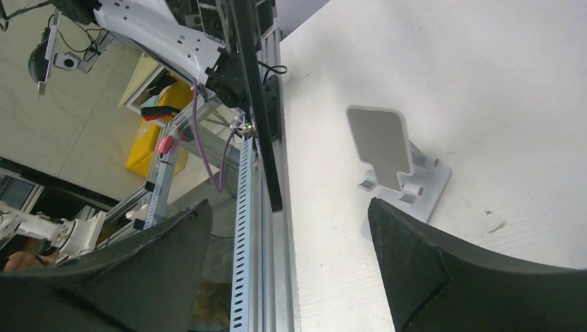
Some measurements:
I want the one farther from the camera, the point at x=394, y=191 or the point at x=173, y=149. Tell me briefly. Probably the point at x=173, y=149.
How big is the depth gap between the point at x=3, y=128 and the point at x=439, y=198? Tell me briefly. About 1825 millimetres further away.
What's the z-distance of the point at x=48, y=203 from the camera? Tell me briefly. 2243 millimetres or so.
Tell me the distance between the camera and the point at x=512, y=170. Tell me briefly. Roughly 288 millimetres.
